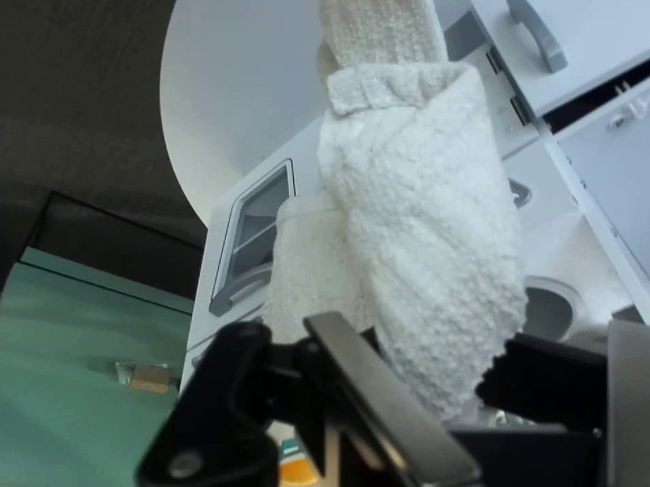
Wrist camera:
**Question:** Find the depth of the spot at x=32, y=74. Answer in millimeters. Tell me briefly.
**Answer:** Seen from the camera, the spot at x=32, y=74 lies at a depth of 1604 mm.

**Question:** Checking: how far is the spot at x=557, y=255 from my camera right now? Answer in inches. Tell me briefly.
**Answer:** The camera is separated from the spot at x=557, y=255 by 15.5 in.

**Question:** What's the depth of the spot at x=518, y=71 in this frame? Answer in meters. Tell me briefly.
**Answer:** Measured from the camera, the spot at x=518, y=71 is 0.446 m away.

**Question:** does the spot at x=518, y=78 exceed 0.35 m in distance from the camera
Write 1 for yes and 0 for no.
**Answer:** 1

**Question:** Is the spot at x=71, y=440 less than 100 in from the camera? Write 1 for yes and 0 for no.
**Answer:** 1

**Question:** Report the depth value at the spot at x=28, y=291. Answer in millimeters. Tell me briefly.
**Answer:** The spot at x=28, y=291 is at a depth of 1827 mm.

